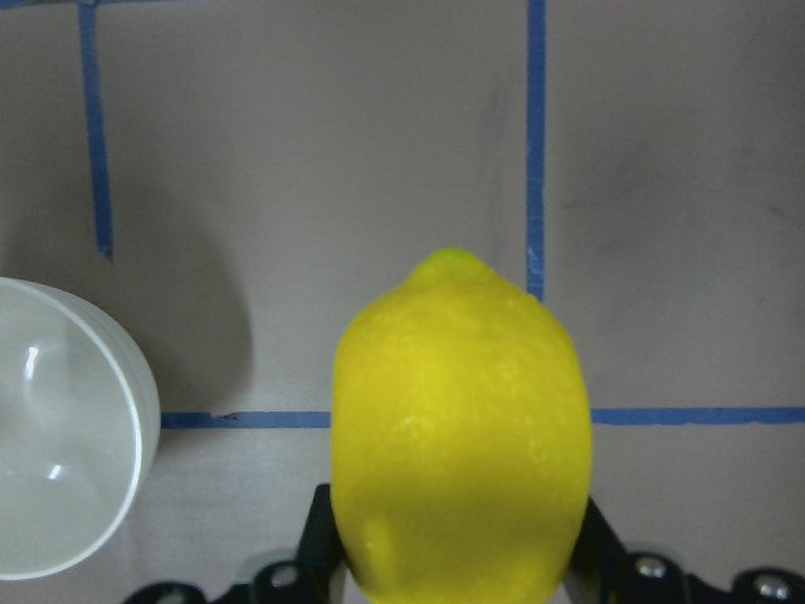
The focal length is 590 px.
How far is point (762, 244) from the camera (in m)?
0.319
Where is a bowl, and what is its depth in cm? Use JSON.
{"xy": [79, 402], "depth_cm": 34.6}
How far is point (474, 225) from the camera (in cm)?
32.4
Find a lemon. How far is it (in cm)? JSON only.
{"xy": [462, 441], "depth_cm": 12.0}
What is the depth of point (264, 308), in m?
0.336
